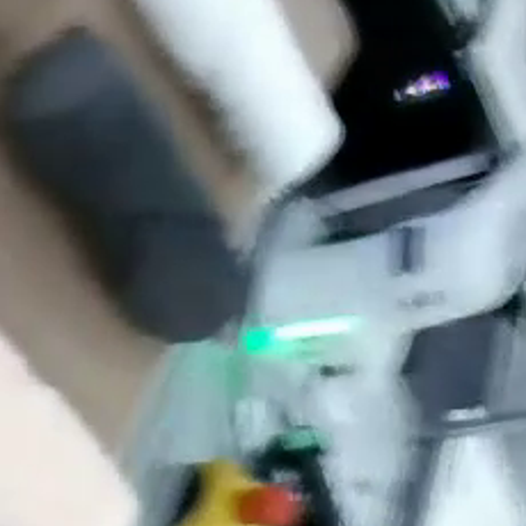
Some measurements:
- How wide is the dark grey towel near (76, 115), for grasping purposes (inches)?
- 2.9 in
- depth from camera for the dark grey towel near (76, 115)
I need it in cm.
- 42.4 cm
